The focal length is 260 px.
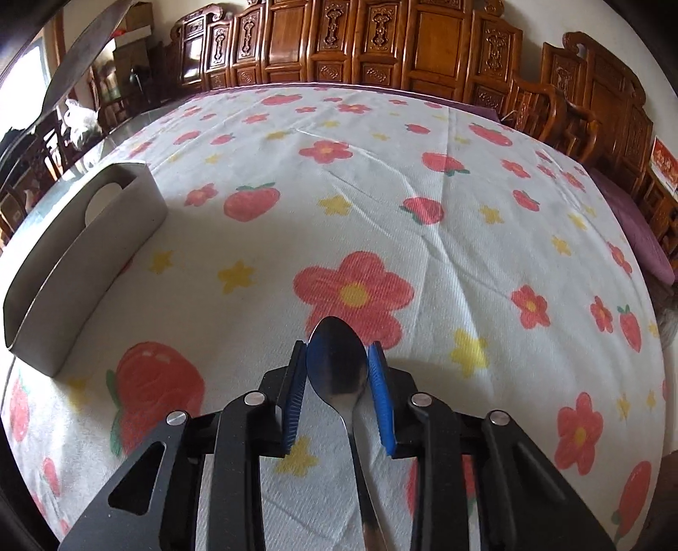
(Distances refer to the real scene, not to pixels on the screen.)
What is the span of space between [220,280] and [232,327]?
0.119ft

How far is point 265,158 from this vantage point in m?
0.248

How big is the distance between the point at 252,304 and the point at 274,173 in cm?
14.2

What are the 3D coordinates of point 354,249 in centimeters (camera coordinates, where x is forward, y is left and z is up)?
(17.1, -1.1, 2.4)

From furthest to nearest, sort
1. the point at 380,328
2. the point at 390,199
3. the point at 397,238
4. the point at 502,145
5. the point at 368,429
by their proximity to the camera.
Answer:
the point at 502,145 → the point at 390,199 → the point at 397,238 → the point at 380,328 → the point at 368,429

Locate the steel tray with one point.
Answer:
(64, 263)

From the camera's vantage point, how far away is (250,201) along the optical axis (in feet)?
0.670

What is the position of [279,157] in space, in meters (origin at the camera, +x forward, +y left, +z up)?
(0.247, 0.062, 0.135)

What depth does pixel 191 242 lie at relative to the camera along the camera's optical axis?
0.179 m

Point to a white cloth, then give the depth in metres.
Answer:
[424,233], 0.179 metres

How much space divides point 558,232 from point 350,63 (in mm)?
1131

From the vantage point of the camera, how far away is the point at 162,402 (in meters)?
0.111

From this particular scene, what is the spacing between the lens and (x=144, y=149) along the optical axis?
1.068 feet

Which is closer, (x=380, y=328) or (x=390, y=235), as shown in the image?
(x=380, y=328)

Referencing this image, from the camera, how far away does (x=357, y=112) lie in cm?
33.2

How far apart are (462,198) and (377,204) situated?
81 millimetres

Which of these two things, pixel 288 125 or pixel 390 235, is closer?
pixel 390 235

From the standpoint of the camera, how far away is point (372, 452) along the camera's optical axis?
0.334ft

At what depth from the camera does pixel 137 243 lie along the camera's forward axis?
0.569 feet
